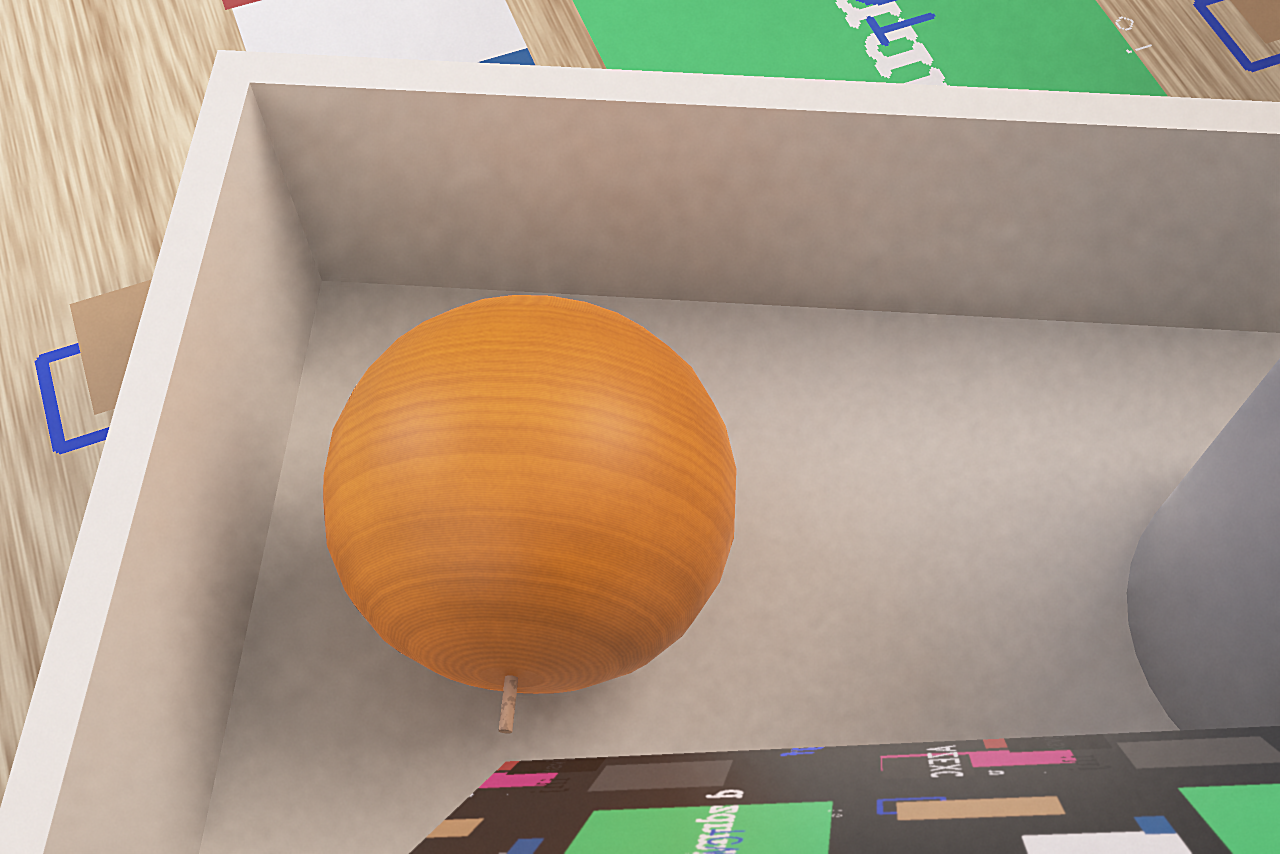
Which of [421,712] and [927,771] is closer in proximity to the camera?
[927,771]

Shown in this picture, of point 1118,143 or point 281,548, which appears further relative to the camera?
point 281,548

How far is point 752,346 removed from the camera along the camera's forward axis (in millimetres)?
333

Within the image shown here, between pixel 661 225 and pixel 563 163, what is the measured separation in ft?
0.098

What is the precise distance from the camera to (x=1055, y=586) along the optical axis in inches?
11.94

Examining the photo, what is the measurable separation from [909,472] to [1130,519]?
5.1cm

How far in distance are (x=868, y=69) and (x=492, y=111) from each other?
141mm

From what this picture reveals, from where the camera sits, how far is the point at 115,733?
23.0 cm

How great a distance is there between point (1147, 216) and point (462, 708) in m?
0.185

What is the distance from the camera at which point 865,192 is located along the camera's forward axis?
0.298 m

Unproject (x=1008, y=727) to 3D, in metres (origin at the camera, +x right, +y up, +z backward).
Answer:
(0.079, -0.064, -0.288)

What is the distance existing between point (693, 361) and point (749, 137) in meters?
0.066

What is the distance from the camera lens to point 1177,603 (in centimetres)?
27.2

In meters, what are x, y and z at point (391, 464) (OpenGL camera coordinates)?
(-0.043, -0.007, -0.236)

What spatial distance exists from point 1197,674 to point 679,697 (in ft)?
0.347

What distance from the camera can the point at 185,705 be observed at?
26.3cm

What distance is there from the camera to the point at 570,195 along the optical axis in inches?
12.03

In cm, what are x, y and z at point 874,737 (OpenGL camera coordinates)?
(5.0, -6.6, -28.7)

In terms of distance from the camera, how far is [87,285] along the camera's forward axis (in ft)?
1.134

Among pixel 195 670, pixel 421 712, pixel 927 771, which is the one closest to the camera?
pixel 927 771

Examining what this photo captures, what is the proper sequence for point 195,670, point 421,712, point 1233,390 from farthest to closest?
point 1233,390
point 421,712
point 195,670

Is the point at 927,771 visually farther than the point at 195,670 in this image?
No

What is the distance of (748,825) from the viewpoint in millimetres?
167
